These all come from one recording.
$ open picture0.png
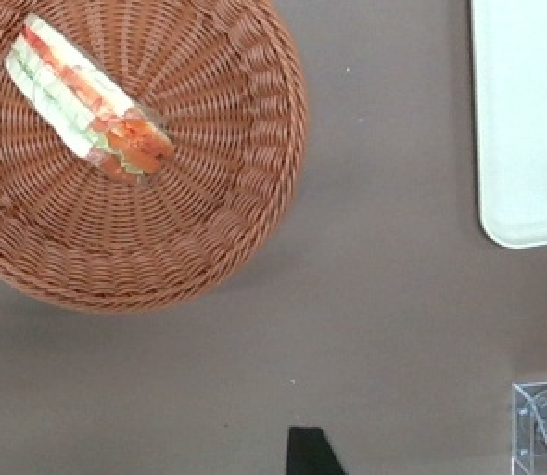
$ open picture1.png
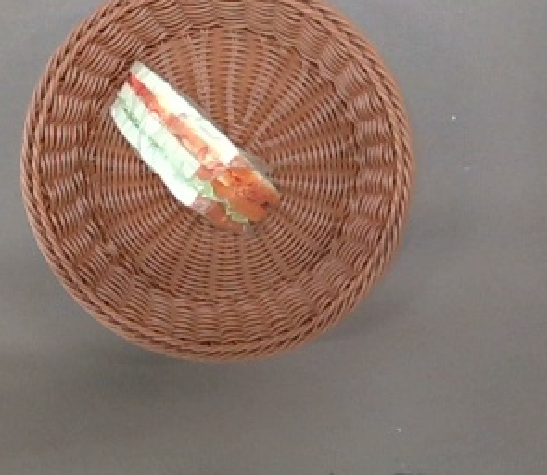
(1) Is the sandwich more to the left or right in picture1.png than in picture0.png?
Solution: Right
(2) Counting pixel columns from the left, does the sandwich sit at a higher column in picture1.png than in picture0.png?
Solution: Yes
